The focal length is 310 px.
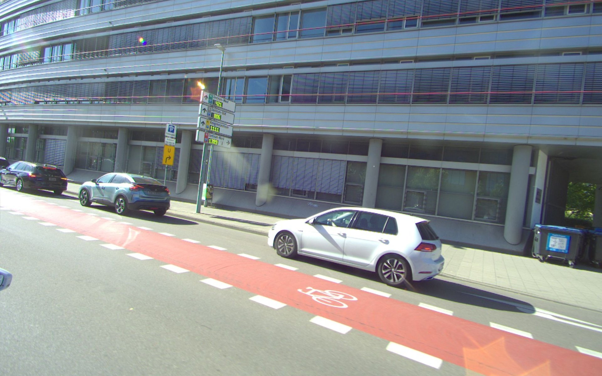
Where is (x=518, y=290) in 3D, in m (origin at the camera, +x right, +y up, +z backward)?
(5.06, -2.11, -7.24)

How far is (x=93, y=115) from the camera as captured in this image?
882 inches

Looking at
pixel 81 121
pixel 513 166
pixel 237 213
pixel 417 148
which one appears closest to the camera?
pixel 513 166

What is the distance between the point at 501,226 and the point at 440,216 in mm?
2401

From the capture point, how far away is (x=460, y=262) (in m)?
9.66

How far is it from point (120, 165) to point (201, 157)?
269 inches

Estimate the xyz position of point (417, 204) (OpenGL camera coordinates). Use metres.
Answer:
(5.50, -0.35, -14.82)

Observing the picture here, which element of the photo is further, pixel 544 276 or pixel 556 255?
pixel 556 255

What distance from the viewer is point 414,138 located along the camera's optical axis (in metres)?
13.7

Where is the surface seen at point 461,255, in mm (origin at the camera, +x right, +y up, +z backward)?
(5593, -2007, -10874)

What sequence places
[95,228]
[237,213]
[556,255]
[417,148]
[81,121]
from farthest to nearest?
[81,121] → [237,213] → [417,148] → [556,255] → [95,228]

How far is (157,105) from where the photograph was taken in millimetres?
19780

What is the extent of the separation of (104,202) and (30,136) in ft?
73.9

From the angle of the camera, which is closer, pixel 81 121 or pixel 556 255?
pixel 556 255

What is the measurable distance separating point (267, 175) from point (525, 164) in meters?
11.9

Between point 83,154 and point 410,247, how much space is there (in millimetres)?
33368

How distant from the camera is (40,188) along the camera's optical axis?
1494 cm

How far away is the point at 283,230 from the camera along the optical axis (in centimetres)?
754

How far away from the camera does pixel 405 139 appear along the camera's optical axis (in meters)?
14.1

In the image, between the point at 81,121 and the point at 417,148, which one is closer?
the point at 417,148

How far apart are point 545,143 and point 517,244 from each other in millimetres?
3917

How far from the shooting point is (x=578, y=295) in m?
7.39

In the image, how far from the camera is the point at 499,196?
13555 mm
